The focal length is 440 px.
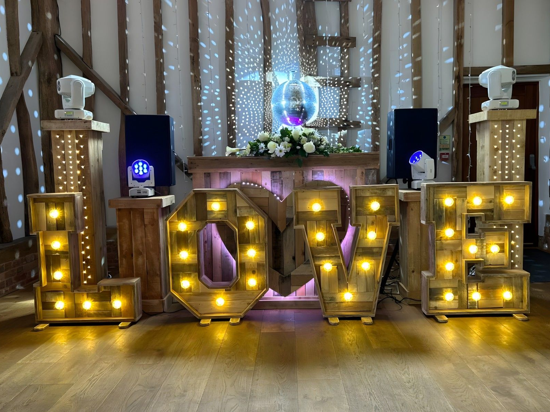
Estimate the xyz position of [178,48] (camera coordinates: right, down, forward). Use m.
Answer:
(-1.02, -1.68, 4.76)

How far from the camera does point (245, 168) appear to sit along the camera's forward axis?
3.34 meters

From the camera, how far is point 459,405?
186 centimetres

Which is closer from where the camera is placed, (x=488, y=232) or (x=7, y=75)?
(x=488, y=232)

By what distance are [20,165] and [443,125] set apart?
4297mm

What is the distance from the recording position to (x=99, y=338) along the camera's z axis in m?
2.78

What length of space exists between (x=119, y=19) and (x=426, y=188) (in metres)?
3.65

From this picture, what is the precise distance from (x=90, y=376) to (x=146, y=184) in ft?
4.72

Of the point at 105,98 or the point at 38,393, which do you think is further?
the point at 105,98

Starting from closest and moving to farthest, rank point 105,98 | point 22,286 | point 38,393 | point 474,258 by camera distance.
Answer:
1. point 38,393
2. point 474,258
3. point 22,286
4. point 105,98

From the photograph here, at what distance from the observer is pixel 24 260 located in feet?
13.4

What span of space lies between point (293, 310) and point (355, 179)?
107 centimetres

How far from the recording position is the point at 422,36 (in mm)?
4798

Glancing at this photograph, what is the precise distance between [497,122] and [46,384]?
322cm

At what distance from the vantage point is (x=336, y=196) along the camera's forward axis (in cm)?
294

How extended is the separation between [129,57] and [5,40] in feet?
3.69

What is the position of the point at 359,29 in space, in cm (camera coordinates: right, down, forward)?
(91, -190, 476)

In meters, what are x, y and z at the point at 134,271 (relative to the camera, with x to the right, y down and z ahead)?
(-1.01, 0.47, 3.23)

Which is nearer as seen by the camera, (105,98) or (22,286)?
(22,286)

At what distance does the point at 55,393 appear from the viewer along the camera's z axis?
208cm

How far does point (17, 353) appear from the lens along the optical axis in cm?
256

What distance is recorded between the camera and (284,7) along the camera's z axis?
4725 millimetres

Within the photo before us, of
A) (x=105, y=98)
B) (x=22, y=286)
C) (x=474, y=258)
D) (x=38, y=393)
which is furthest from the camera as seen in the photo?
(x=105, y=98)
